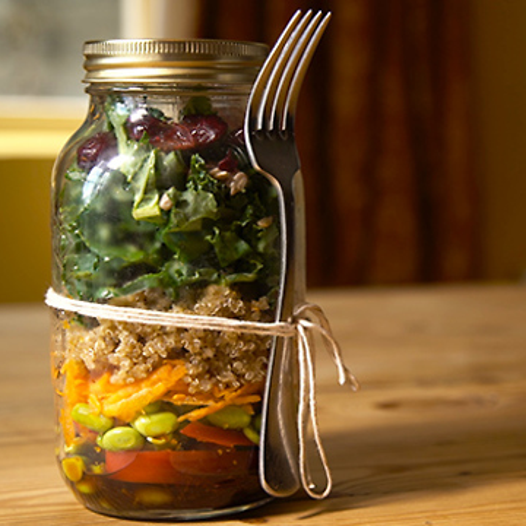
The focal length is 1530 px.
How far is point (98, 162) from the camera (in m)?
0.57
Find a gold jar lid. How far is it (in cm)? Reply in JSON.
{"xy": [173, 62], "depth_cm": 56.2}
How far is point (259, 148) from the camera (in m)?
0.57
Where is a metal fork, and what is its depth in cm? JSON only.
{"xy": [292, 260], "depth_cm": 57.9}
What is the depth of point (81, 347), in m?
0.57
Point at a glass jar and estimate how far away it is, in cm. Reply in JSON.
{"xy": [161, 256], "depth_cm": 55.7}
